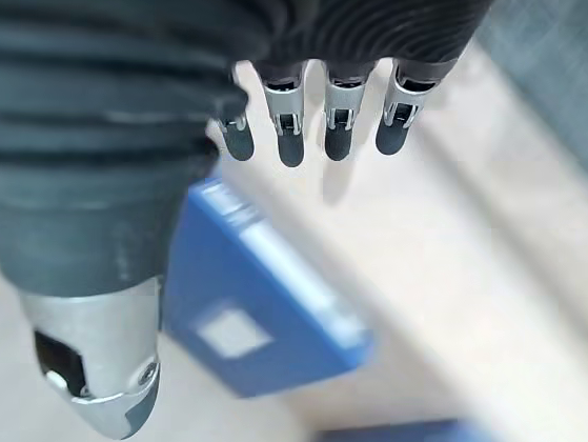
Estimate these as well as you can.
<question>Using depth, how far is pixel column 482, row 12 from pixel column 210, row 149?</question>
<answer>Around 6.3 cm, point to point.</answer>
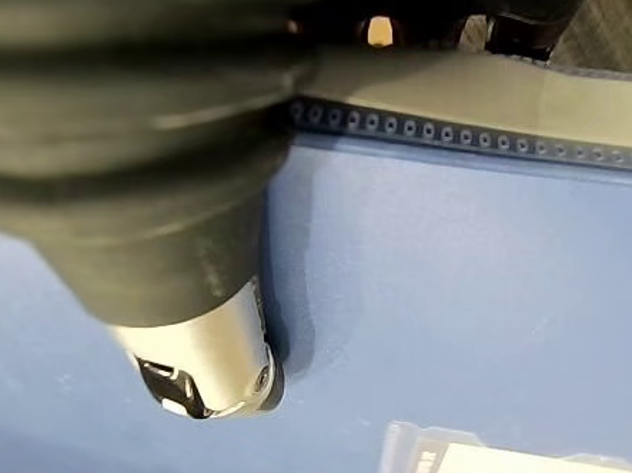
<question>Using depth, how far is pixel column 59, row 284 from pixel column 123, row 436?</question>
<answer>Around 7.9 cm, point to point.</answer>
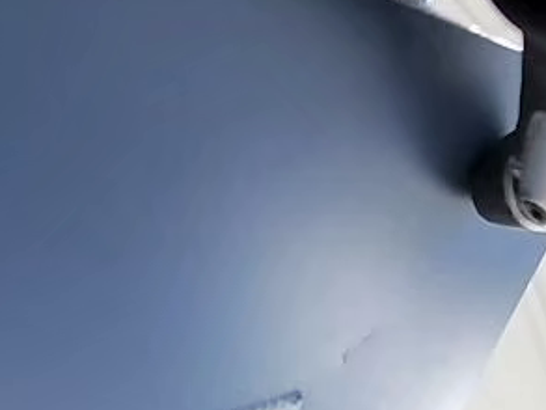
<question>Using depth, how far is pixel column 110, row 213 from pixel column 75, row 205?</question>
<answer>Around 0.4 cm, point to point.</answer>
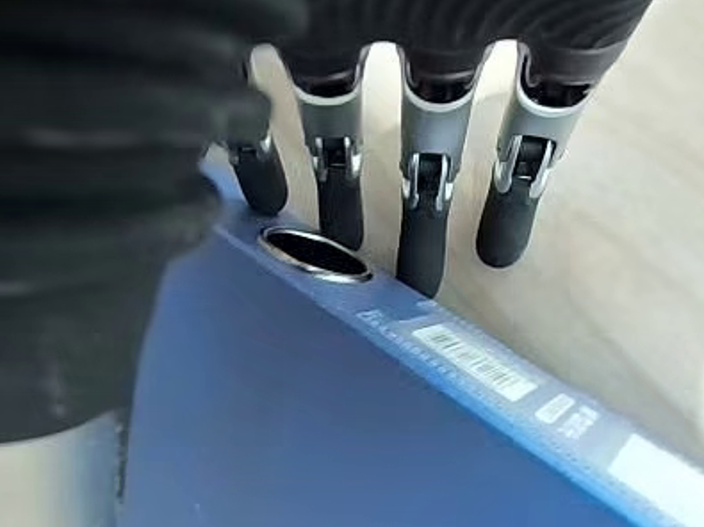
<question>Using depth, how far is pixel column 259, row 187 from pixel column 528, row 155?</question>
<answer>Around 7.1 cm, point to point.</answer>
